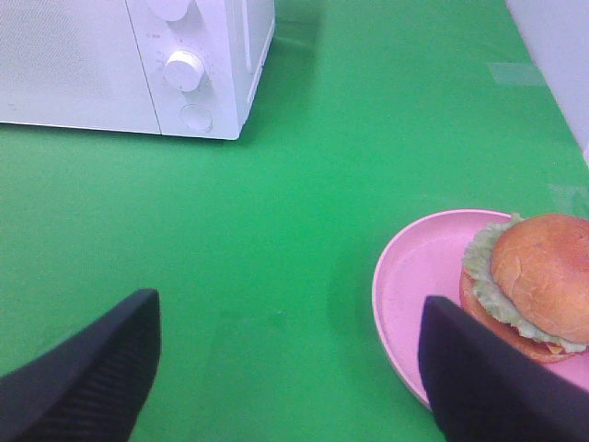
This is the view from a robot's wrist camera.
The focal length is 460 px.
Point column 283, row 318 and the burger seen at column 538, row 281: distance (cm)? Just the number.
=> 20.0
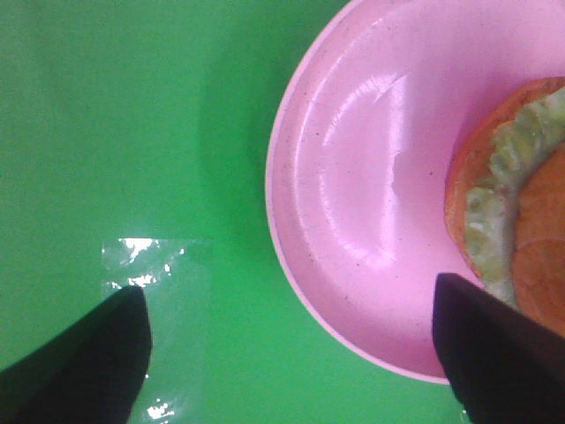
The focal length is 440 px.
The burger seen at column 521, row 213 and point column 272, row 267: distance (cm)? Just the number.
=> 11.9
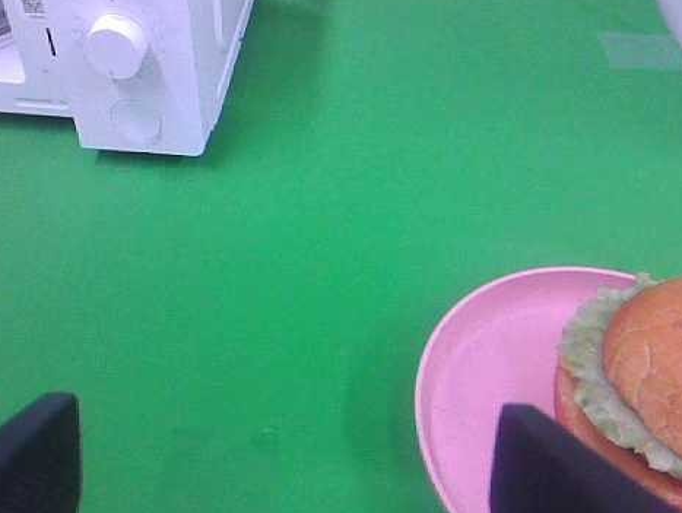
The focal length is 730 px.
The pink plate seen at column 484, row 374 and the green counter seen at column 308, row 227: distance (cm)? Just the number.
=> 15.8
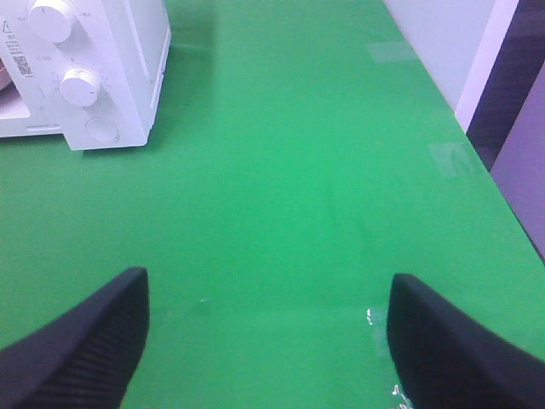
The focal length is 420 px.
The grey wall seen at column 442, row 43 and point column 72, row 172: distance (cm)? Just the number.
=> 50.5
